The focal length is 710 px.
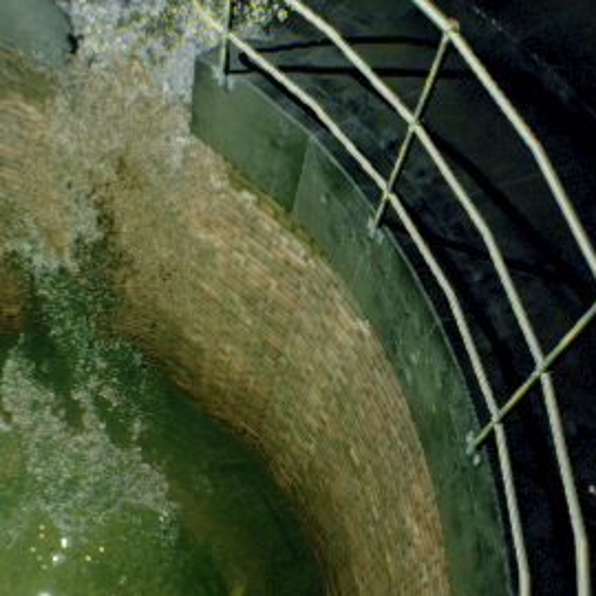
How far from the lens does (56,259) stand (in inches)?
303

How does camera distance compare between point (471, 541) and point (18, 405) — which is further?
point (18, 405)

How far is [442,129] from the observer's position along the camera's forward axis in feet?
15.3

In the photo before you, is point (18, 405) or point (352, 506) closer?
point (352, 506)

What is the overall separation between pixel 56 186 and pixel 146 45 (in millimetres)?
2001

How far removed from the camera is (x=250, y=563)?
1047cm

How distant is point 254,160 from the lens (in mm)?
4900

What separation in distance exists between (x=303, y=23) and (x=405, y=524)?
370cm

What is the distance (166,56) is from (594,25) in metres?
3.23

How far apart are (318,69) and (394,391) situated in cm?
226

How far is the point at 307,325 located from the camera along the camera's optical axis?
608cm

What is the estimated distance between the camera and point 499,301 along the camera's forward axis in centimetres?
387

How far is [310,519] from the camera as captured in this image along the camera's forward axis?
300 inches

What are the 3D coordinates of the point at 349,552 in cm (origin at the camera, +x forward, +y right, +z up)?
(658, 51, -247)

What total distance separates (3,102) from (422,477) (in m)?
4.52

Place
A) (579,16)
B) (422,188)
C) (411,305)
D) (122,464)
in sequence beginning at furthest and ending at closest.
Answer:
1. (122,464)
2. (579,16)
3. (422,188)
4. (411,305)

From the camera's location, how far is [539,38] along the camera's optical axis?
5318 millimetres

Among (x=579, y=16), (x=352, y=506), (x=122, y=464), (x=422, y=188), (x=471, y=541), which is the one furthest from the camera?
(x=122, y=464)

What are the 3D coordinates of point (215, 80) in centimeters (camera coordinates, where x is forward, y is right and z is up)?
(474, -50, 136)

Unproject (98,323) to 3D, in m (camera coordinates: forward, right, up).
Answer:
(8.42, -2.25, -0.33)

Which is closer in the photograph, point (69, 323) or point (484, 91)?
point (484, 91)

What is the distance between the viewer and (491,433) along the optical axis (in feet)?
10.4
